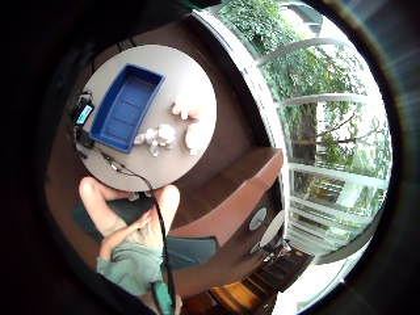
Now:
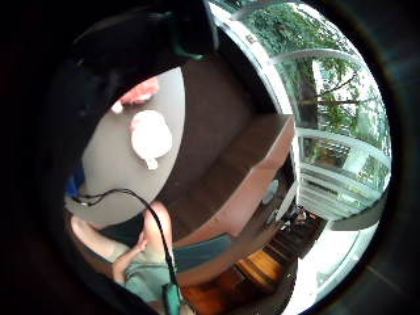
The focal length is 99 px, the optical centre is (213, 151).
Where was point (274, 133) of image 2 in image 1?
[266, 158]
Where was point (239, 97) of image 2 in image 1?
[243, 130]
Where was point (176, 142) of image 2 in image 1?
[204, 146]
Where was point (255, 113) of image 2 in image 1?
[254, 145]
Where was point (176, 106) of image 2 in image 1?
[209, 127]
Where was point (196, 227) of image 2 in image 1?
[192, 221]
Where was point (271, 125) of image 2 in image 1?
[264, 155]
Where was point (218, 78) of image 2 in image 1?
[231, 113]
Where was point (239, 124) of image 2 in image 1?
[240, 150]
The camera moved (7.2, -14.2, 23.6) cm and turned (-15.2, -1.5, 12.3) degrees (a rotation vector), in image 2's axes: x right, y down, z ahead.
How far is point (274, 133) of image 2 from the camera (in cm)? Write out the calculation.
In image 1: (266, 158)
Lens distortion: too large to triangulate
Depth by eye ~ 73.9 cm
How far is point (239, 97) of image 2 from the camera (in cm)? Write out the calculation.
In image 1: (243, 130)
Lens distortion: too large to triangulate
Depth by eye ~ 98.5 cm
